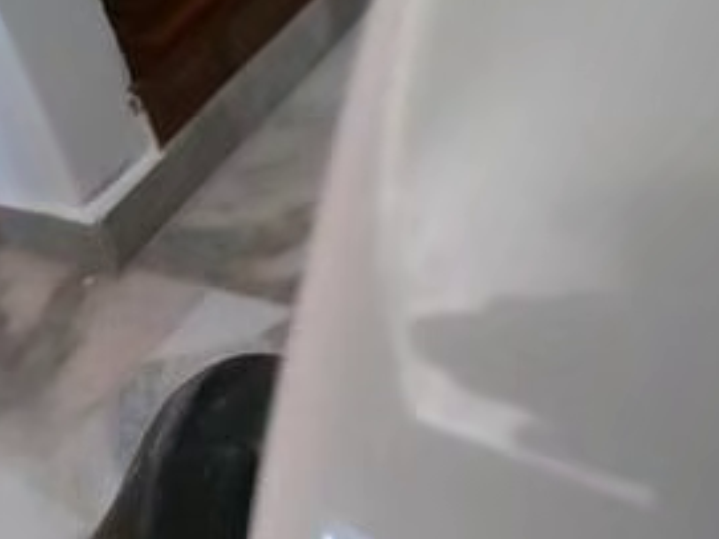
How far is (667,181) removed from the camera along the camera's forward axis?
0.05 metres

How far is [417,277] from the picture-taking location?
5.8 centimetres

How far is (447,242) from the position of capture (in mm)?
57

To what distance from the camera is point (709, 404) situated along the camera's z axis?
0.05 m

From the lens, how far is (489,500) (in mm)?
57

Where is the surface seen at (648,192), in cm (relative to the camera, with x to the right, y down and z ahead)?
(1.3, -0.3, 5.2)

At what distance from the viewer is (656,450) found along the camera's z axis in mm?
54

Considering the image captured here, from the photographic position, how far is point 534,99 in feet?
0.18

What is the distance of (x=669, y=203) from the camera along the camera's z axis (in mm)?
52

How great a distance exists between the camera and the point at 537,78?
55mm

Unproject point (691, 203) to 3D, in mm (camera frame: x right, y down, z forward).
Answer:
(15, -3, 52)

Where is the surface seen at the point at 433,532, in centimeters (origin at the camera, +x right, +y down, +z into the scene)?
(0.4, 1.4, 5.8)
